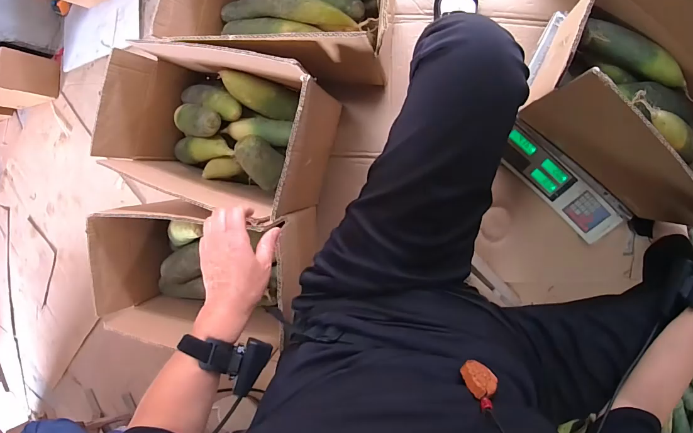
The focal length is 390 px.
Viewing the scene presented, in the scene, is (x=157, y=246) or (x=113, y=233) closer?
(x=113, y=233)

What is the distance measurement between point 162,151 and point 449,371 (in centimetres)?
67.5

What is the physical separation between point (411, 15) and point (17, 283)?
164.0 centimetres

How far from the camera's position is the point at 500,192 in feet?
2.35

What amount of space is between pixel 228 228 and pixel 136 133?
37.5 cm

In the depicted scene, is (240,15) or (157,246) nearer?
(240,15)

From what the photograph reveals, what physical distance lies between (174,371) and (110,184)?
753 mm

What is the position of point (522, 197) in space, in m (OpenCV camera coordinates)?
(0.348, -0.027, 0.706)

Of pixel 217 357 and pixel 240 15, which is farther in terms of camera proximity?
pixel 240 15

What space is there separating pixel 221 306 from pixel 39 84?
3.264 ft

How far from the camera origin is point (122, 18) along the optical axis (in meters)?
0.85

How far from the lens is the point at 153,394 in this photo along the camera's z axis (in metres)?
0.33

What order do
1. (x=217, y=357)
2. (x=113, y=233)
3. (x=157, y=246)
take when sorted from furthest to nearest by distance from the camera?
(x=157, y=246), (x=113, y=233), (x=217, y=357)

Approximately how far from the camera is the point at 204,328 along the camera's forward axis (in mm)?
381

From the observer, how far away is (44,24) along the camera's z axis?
841mm

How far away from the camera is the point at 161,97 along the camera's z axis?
67.5cm

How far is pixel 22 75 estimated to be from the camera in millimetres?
757

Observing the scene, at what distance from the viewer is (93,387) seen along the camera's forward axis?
41.15 inches

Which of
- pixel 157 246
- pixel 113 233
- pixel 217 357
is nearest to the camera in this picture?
pixel 217 357

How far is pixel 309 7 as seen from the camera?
1.836ft

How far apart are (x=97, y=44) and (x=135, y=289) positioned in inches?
29.15

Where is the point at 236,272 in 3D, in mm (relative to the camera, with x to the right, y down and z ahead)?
(-117, 62, 404)

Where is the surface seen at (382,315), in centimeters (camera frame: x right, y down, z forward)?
(3.8, 10.0, 38.3)
